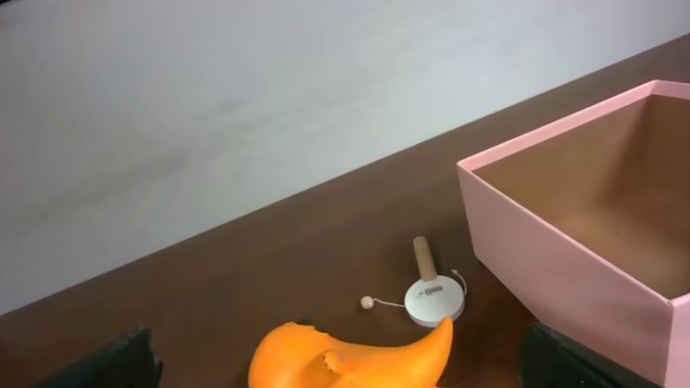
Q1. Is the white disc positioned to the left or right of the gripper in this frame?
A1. right

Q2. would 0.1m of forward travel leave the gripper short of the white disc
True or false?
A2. true

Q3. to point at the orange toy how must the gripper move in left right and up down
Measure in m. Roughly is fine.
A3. 0.01m to the right, 0.11m down

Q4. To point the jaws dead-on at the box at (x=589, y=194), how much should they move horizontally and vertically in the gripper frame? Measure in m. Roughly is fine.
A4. 0.23m to the right, 0.07m down

